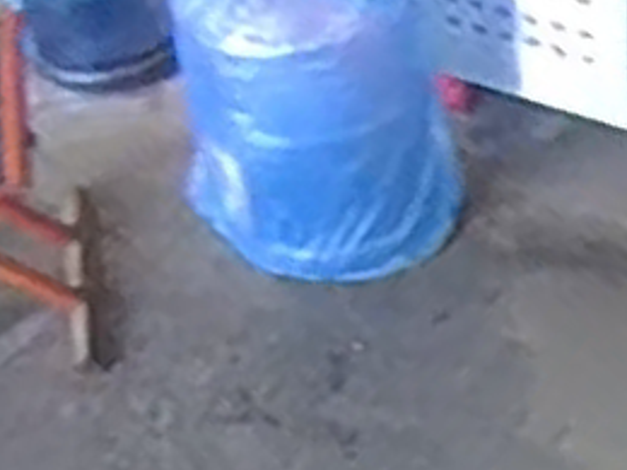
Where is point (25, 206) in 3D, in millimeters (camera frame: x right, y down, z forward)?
(-344, -35, 2054)

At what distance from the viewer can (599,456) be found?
5.731 feet

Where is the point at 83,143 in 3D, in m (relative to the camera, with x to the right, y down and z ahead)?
(-0.315, -0.128, 2.346)

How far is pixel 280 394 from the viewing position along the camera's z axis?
1.85m

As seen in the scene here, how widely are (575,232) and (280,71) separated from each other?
409 mm

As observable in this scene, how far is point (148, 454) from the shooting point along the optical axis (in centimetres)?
182.4

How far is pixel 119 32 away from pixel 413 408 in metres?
0.74

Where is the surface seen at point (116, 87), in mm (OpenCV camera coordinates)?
(-265, -202, 2303)

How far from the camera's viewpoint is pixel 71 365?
1.90 m

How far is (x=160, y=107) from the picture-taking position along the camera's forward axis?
2342 mm

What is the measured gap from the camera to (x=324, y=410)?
1838 millimetres

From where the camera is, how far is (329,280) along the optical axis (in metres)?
1.94

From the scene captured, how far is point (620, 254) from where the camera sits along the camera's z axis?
1890 millimetres

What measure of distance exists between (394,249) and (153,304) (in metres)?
0.29

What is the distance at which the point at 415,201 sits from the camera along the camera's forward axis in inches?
76.13
